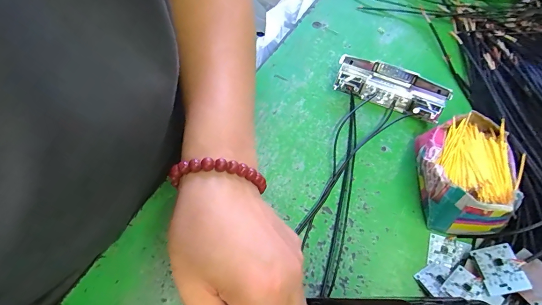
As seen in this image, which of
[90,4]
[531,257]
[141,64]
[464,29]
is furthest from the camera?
[464,29]

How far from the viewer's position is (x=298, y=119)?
0.295 m

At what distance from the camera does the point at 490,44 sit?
0.319m

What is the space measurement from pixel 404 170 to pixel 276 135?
0.113 meters

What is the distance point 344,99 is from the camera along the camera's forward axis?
1.005 feet

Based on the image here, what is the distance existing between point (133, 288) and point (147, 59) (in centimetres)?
16.7

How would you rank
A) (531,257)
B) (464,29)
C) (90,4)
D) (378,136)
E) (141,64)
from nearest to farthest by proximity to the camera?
1. (90,4)
2. (141,64)
3. (531,257)
4. (378,136)
5. (464,29)

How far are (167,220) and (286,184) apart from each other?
0.100 m

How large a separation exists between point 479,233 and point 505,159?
62 millimetres

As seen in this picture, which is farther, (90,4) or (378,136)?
(378,136)

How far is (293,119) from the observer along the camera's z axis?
0.969 ft

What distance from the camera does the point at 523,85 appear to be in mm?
286

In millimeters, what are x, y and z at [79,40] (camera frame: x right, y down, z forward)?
(-85, -50, 146)

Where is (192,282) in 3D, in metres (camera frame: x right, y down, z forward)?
(-0.042, 0.069, 0.174)

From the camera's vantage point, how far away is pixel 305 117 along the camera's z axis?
29.6cm

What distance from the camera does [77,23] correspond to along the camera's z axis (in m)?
0.143

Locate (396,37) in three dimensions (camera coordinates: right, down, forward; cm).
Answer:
(13.0, -12.0, 34.0)

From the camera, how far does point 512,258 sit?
0.750ft

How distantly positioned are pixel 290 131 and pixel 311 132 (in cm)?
1.9

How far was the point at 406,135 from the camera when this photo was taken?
29.3cm

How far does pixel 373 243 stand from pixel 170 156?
17.3cm

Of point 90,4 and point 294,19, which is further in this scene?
point 294,19
